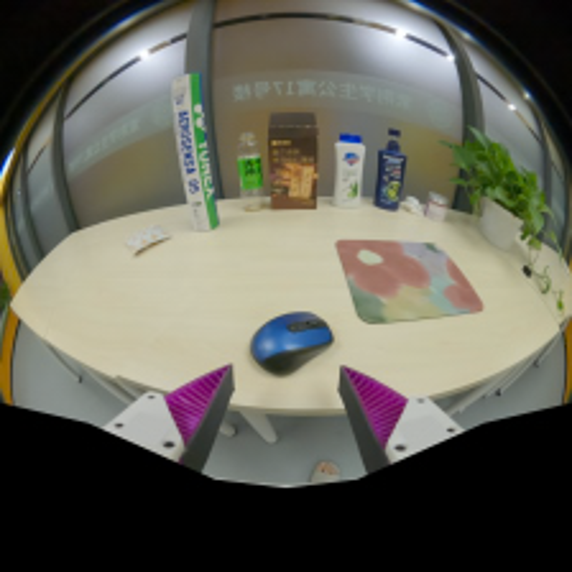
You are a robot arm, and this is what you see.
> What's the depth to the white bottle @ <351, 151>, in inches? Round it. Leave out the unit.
18
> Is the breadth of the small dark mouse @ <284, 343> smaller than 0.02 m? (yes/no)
no
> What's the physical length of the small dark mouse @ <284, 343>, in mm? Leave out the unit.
79
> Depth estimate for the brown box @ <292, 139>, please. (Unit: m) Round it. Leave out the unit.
0.43
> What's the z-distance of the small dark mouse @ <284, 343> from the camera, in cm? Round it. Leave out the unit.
22
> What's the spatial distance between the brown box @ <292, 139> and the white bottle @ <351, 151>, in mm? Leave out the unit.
146
